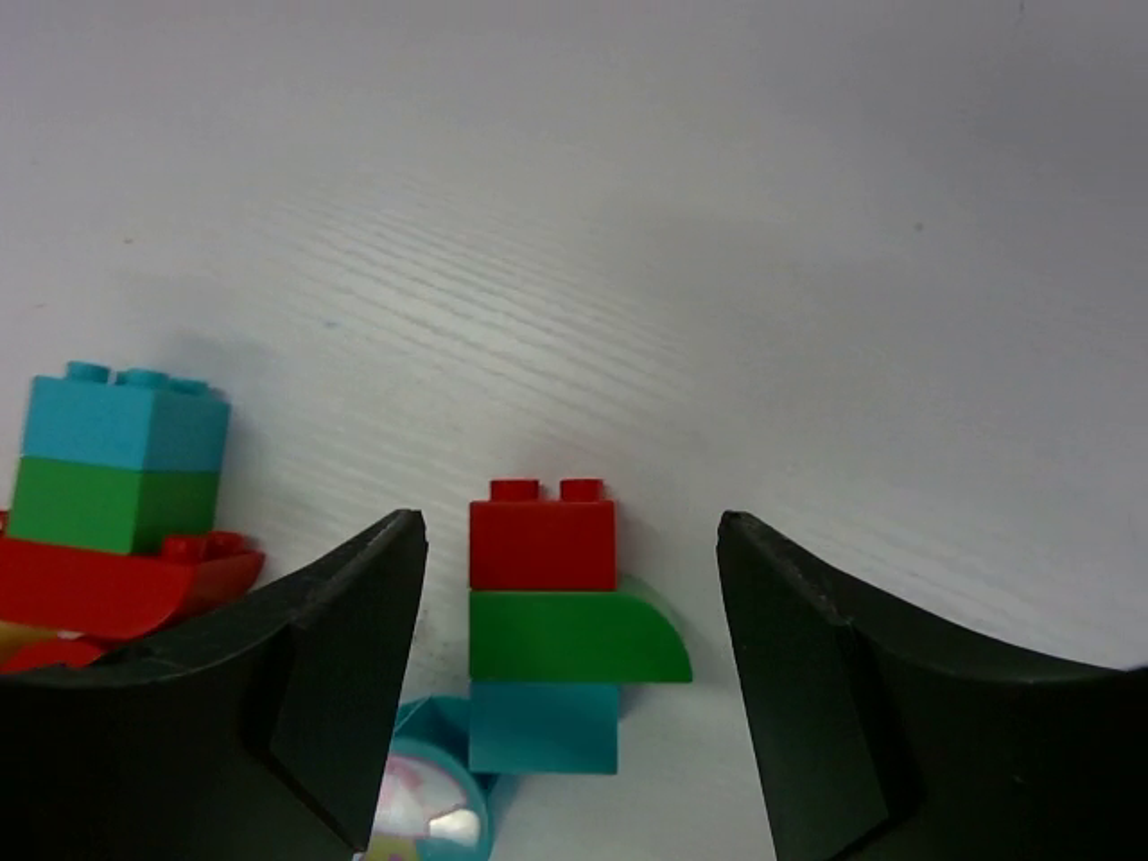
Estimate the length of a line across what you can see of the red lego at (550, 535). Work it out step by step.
Real span ≈ 3.1 cm
Endpoints: (470, 535), (614, 535)
Span in the image = 614 − 470 = 144 px
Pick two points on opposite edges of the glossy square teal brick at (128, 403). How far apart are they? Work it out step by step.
Real span ≈ 2.3 cm
Endpoints: (121, 466), (133, 370)
Span in the image = √((133 − 121)² + (466 − 370)²) = 97 px
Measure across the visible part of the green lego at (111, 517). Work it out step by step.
Real span ≈ 1.9 cm
Endpoints: (108, 552), (116, 468)
Span in the image = √((116 − 108)² + (552 − 468)²) = 84 px
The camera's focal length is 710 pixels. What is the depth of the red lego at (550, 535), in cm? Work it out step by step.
Distance = focal length × real span ÷ span in the image = 710 × 3.1 ÷ 144 = 15.3 cm
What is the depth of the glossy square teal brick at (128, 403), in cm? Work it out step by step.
Distance = focal length × real span ÷ span in the image = 710 × 2.3 ÷ 97 = 16.8 cm
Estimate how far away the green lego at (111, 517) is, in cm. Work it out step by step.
Distance = focal length × real span ÷ span in the image = 710 × 1.9 ÷ 84 = 16.1 cm
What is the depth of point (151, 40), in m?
0.20
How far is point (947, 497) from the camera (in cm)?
17.4
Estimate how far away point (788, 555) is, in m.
0.11
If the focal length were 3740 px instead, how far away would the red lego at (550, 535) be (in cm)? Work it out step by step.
Distance = focal length × real span ÷ span in the image = 3740 × 3.1 ÷ 144 = 80.5 cm
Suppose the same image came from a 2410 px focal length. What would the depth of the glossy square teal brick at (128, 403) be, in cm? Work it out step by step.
Distance = focal length × real span ÷ span in the image = 2410 × 2.3 ÷ 97 = 57.1 cm
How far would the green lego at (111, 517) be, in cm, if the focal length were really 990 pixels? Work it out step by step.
Distance = focal length × real span ÷ span in the image = 990 × 1.9 ÷ 84 = 22.4 cm
